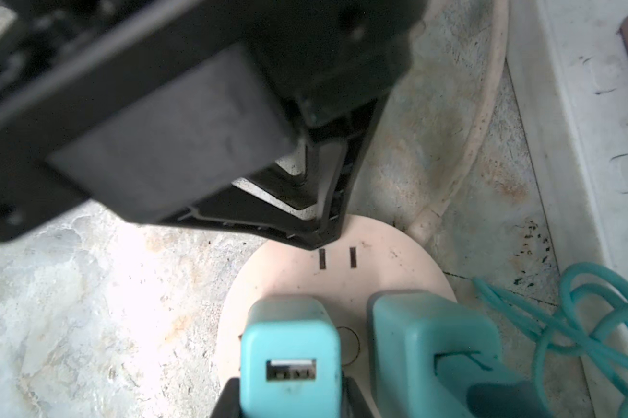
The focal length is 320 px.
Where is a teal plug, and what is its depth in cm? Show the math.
Location: (290, 365)
Edge pixels: (240, 398), (340, 398)
Span in pixels = 340 - 240 = 100 px
Physical span ≈ 2.5 cm
Depth = focal length * physical span / span in pixels = 320 * 2.5 / 100 = 8.0 cm
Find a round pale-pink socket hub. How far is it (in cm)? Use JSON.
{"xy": [390, 271], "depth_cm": 13.1}
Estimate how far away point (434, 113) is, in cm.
16.8
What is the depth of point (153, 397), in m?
0.153
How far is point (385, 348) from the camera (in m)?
0.105
